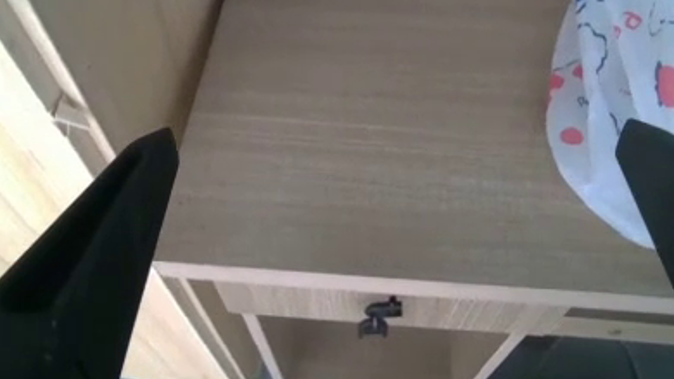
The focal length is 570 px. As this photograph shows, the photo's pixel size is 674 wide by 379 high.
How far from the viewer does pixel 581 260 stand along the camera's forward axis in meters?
0.395

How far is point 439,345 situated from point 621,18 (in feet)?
2.188

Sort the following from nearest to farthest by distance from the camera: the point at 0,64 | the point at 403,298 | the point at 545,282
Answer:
the point at 0,64, the point at 545,282, the point at 403,298

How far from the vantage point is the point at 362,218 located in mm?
412

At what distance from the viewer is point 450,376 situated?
0.916m

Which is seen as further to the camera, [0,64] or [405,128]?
[405,128]

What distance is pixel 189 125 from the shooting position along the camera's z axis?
45.5cm

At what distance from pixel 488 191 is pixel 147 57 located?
268 millimetres

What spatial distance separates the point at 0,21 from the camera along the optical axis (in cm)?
27.5

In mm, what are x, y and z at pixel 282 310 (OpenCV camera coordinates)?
(-48, 105, 507)

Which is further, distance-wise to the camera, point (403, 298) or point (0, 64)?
point (403, 298)

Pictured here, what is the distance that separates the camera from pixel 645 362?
1036 millimetres

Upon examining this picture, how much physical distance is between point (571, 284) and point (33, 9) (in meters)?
0.357

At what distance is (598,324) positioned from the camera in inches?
19.12

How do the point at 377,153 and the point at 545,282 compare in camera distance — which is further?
the point at 377,153

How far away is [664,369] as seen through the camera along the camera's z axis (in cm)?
102.8

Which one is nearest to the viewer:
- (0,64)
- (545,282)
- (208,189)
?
(0,64)

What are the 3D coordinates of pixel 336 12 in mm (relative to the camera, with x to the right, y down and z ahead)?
(-2, -161, 523)

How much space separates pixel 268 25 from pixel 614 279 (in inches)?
13.65

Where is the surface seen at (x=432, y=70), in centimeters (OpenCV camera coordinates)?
(8.1, -10.1, 48.7)

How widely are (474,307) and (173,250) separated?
0.780 ft

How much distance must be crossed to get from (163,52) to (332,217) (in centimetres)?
18.3

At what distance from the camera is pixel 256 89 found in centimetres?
47.5
